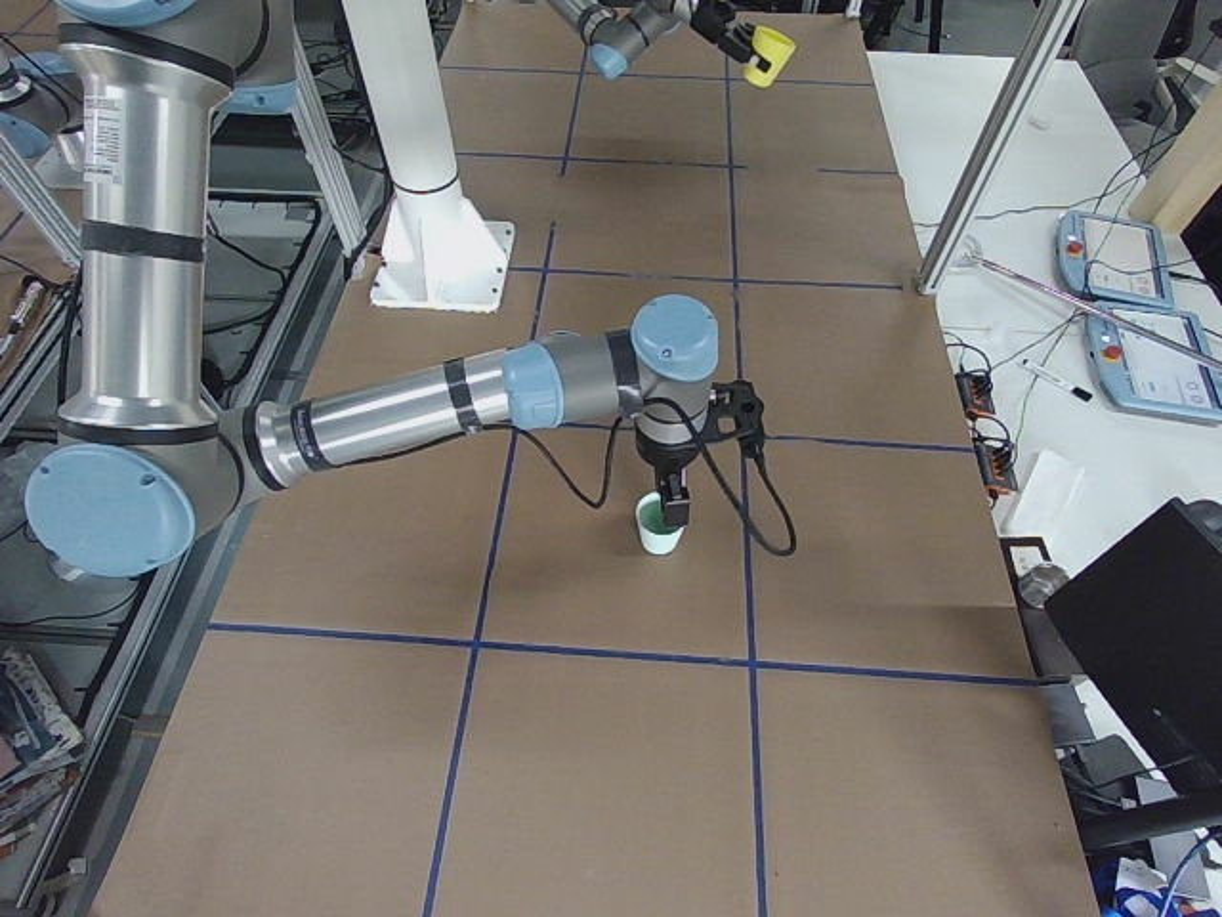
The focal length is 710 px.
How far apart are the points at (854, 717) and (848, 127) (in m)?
1.482
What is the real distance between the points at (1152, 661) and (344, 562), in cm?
109.1
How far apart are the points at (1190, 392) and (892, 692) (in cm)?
99.3
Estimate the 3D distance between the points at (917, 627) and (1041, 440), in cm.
56.5
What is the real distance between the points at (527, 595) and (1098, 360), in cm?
125.1
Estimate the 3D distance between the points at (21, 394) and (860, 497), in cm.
158.6
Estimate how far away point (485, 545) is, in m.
1.117
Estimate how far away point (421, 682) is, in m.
0.993
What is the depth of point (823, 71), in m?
1.967
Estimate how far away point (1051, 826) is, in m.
0.889
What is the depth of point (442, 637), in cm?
103.0
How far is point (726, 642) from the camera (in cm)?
102.7
